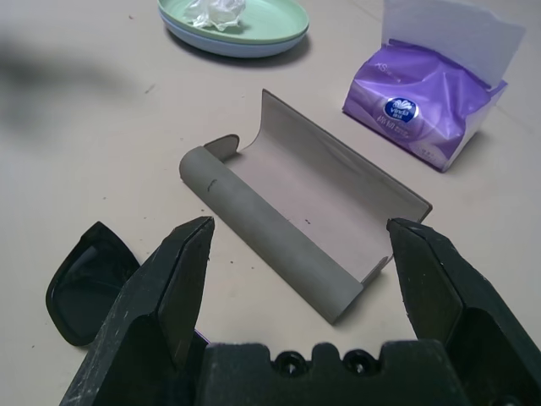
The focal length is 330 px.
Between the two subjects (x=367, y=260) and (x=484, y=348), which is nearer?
(x=484, y=348)

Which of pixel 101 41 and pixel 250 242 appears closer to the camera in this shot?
pixel 250 242

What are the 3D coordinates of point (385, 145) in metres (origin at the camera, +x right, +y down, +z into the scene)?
(0.111, -0.052, 0.318)

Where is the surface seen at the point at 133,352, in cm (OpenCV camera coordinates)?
(-2.9, 3.3, 7.1)

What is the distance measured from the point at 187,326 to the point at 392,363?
2.27 inches

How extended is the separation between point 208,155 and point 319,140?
0.08 meters

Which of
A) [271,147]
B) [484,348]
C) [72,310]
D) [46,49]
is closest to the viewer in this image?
[484,348]

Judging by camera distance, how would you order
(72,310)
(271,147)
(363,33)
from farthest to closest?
(363,33), (271,147), (72,310)

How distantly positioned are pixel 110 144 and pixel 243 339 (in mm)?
182

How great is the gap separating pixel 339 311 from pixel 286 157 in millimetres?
134

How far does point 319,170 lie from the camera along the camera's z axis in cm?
25.1

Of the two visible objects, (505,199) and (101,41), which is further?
(101,41)

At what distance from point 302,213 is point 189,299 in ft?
0.51

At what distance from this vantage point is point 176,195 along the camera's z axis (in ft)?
0.78

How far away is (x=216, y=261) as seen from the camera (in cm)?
20.8

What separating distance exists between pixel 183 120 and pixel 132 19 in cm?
20.9

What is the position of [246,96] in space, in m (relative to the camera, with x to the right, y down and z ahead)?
(-0.023, -0.105, 0.335)

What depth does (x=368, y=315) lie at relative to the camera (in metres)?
0.20

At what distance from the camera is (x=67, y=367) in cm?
15.7

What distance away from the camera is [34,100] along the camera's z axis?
0.28m

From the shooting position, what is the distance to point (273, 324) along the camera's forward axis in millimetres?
188

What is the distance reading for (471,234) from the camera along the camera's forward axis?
10.23 inches

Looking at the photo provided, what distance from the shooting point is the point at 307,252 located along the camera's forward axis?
19.0cm
